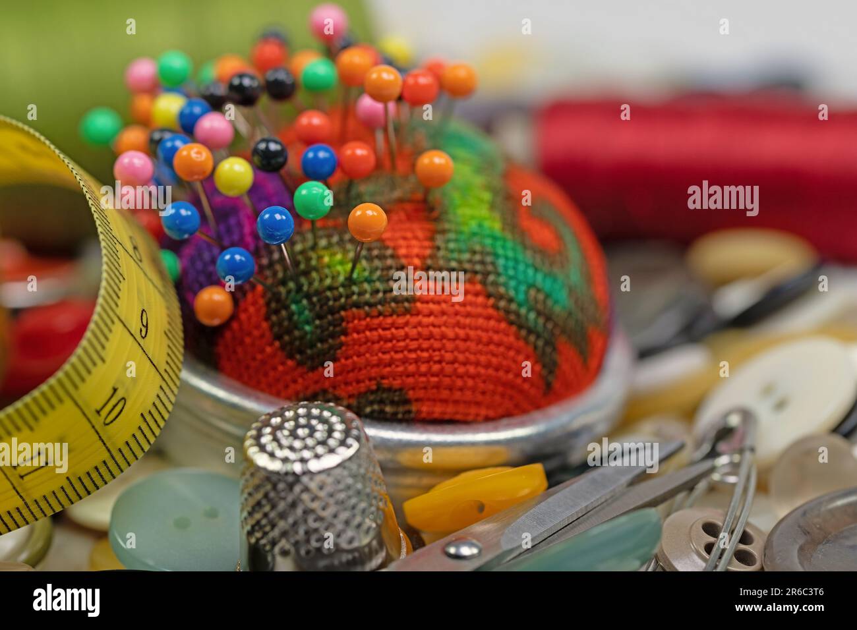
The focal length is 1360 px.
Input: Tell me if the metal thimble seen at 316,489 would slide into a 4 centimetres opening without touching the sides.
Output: yes
